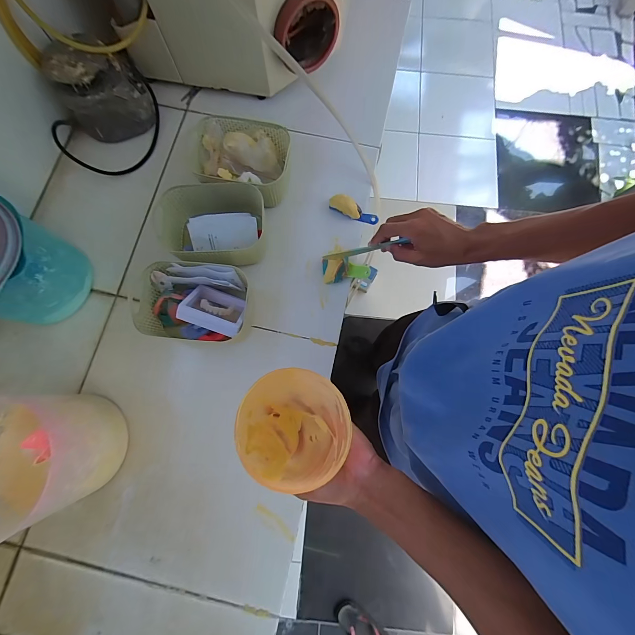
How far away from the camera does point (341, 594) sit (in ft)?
3.815

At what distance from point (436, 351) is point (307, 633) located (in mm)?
1360

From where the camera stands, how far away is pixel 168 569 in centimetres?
44.7

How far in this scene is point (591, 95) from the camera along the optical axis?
1.607m

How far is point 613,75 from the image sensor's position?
63.95 inches

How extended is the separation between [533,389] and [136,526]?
1.845 ft

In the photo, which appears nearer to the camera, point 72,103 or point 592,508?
point 592,508

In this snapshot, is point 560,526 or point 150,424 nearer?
point 560,526

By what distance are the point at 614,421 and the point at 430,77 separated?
2111 mm

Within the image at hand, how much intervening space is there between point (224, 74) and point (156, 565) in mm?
833

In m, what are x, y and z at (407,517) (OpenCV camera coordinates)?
(0.089, 0.197, 0.298)

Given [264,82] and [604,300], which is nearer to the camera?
[604,300]

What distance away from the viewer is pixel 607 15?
168.9 cm

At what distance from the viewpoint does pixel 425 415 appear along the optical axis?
1.082ft

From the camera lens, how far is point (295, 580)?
1.140m

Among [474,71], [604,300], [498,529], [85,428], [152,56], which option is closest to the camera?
[604,300]

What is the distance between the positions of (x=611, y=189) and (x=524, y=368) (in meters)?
1.886

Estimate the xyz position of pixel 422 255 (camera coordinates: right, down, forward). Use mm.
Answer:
(147, -87, 426)

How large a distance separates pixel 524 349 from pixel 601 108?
7.268ft

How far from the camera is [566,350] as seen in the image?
8.07 inches

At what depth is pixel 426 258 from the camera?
0.427 metres

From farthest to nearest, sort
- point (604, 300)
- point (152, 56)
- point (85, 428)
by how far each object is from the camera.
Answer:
point (152, 56), point (85, 428), point (604, 300)

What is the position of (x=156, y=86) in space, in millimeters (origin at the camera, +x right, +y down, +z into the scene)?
(-326, -467, 612)
